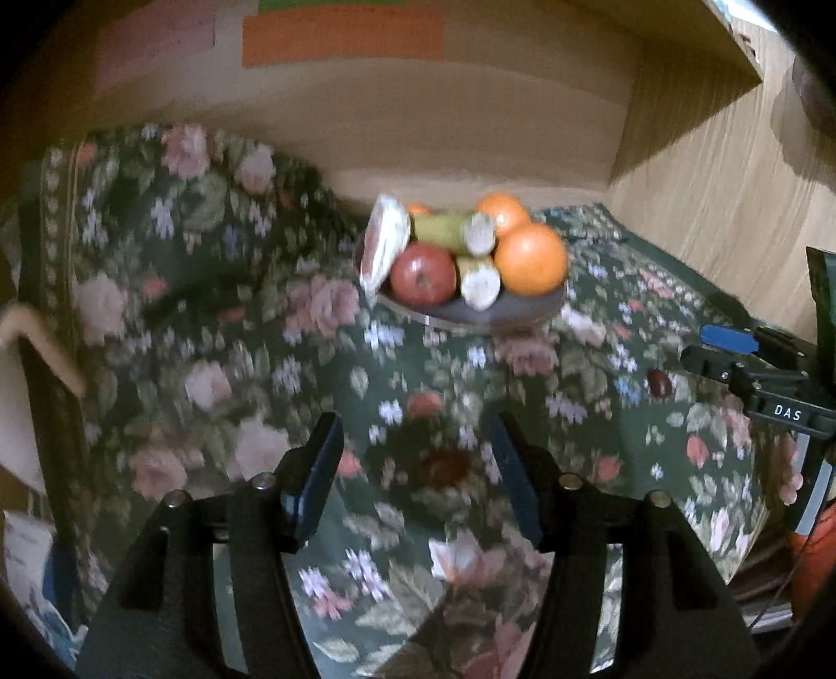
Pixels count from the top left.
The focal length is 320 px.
toward the red apple, the camera-relative depth direction for the flowered cloth at pixel (419, 576): farther
Vertical direction in the photo, the red apple to the flowered cloth at pixel (419, 576): down.
With the flowered cloth at pixel (419, 576) as reference, camera depth of the fruit plate at pixel (512, 312): farther.
The way the fruit plate at pixel (512, 312) must go, vertically in the frame, to land at the flowered cloth at pixel (419, 576) is down.
